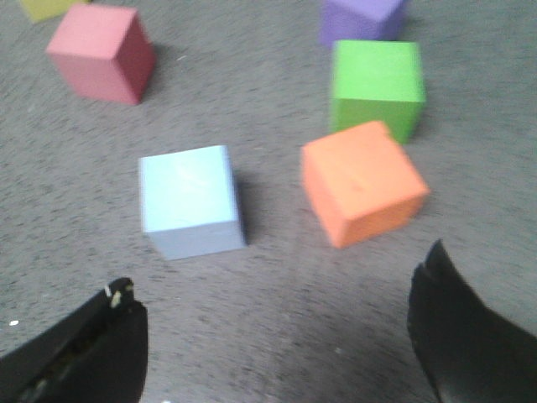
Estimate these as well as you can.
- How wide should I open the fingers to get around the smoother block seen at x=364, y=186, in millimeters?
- 80 millimeters.
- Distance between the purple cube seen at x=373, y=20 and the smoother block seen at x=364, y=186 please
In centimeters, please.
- 16.0 centimeters.
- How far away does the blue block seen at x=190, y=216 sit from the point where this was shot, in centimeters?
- 27.2 centimeters.
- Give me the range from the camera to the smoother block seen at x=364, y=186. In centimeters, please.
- 27.5 centimeters.
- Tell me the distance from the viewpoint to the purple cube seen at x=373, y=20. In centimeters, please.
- 34.8 centimeters.
